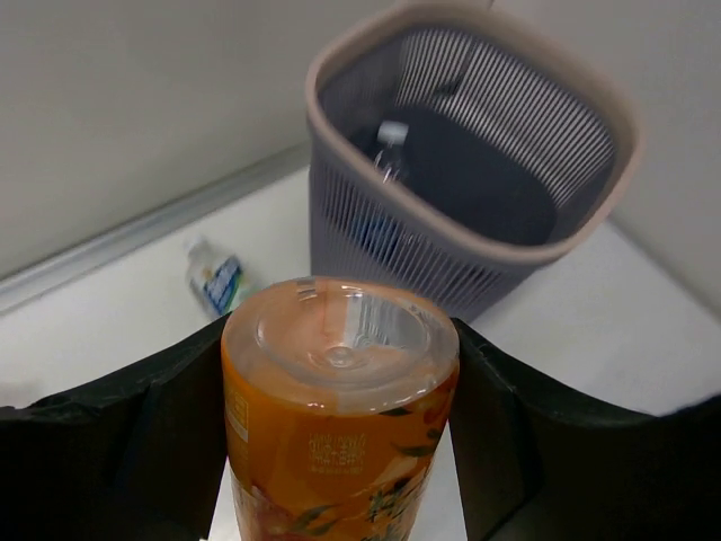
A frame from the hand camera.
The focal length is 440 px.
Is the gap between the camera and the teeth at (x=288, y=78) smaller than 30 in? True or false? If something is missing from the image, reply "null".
null

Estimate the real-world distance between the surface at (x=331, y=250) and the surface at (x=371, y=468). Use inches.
approximately 13.7 in

